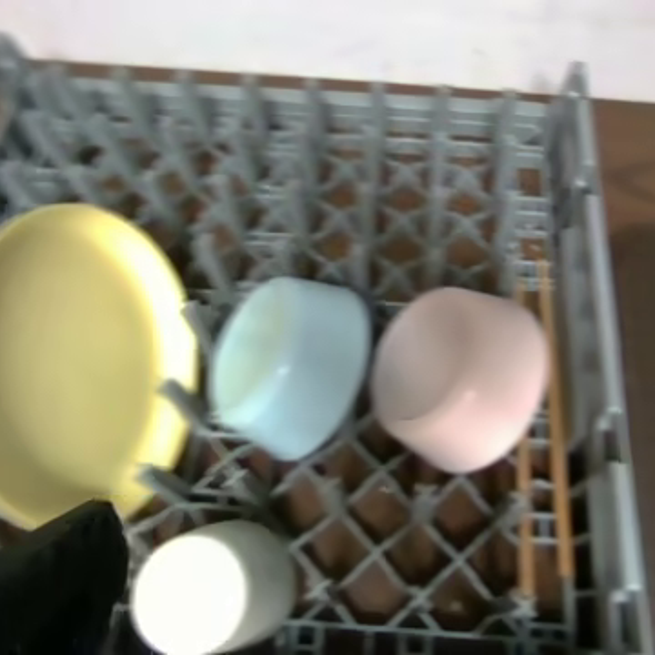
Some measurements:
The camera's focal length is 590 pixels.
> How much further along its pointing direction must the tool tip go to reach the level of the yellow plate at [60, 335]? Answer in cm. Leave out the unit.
23.1
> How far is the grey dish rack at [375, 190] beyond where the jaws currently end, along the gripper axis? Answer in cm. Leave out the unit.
44.5
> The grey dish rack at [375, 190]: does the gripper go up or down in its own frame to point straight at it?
down
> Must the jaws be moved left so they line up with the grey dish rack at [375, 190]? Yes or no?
Yes
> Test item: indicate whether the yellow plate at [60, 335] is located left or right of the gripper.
left
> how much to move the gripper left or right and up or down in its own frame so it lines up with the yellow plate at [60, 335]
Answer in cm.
left 19.0, down 8.1
